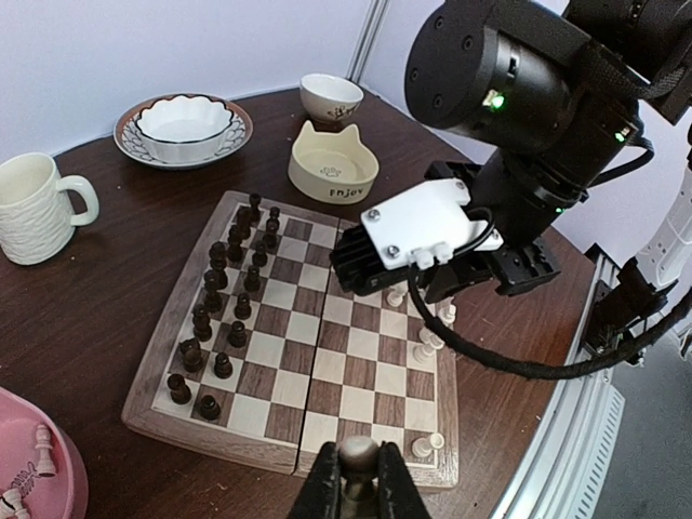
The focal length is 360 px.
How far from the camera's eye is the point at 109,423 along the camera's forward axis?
9.45 inches

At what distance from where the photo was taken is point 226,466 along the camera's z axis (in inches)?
10.04

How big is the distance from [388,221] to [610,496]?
442 millimetres

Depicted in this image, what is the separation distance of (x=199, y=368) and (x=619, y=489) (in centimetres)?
50.8

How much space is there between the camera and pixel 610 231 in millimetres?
641

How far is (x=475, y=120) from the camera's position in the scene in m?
0.125

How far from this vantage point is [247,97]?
62.7 centimetres

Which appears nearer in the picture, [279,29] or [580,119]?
[580,119]

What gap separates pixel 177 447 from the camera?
250 mm

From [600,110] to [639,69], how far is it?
0.031 metres

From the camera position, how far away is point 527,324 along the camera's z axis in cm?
45.8

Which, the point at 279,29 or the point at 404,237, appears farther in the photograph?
the point at 279,29

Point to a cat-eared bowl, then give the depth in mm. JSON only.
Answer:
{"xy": [333, 164], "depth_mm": 533}

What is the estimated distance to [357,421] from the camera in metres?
0.289

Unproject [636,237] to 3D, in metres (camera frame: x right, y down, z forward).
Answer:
(0.588, -0.069, 0.606)

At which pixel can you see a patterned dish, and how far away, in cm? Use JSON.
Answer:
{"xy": [130, 137], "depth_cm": 41.6}

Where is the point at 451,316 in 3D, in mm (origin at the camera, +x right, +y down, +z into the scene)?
(88, 42, 325)

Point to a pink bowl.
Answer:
(43, 492)

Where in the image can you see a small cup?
[330,95]

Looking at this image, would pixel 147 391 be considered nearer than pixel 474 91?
No

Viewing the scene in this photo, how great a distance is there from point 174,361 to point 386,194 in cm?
38.6
